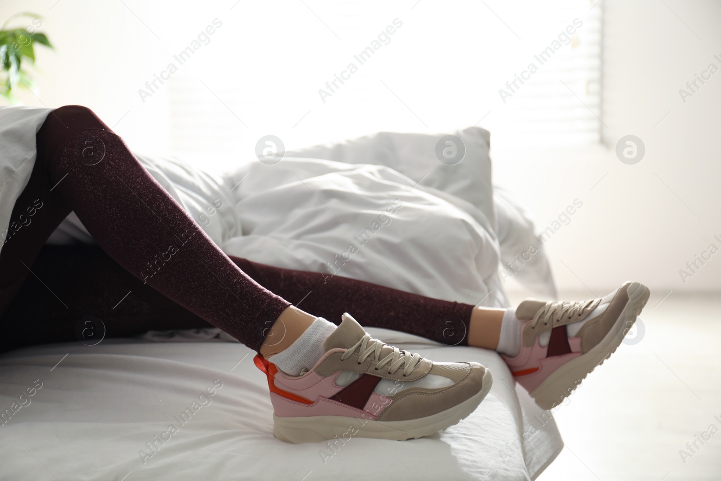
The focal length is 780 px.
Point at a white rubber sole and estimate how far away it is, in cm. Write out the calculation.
Pixel: (373, 427)
Endpoints: (276, 436), (490, 390)
Apparent span = √((490 − 276)² + (436 − 390)²) = 219 px
Real span ≈ 25.6 cm
Depth = focal length × real span / apparent span = 780 × 25.6 / 219 = 91.2 cm
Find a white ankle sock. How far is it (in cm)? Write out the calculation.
Pixel: (304, 349)
Endpoints: (280, 370), (331, 322)
Apparent span = √((331 − 280)² + (370 − 322)²) = 70 px
Real span ≈ 8.5 cm
Depth = focal length × real span / apparent span = 780 × 8.5 / 70 = 94.7 cm
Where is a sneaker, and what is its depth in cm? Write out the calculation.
Pixel: (371, 391)
Endpoints: (271, 396), (490, 387)
Apparent span = √((490 − 271)² + (396 − 387)²) = 219 px
Real span ≈ 26.1 cm
Depth = focal length × real span / apparent span = 780 × 26.1 / 219 = 93.0 cm
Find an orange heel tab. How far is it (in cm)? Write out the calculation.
Pixel: (271, 378)
Endpoints: (254, 358), (303, 403)
Apparent span = √((303 − 254)² + (403 − 358)²) = 67 px
Real span ≈ 8.2 cm
Depth = focal length × real span / apparent span = 780 × 8.2 / 67 = 95.5 cm
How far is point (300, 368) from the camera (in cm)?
94.6
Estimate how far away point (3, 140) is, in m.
0.995
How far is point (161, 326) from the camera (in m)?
1.248
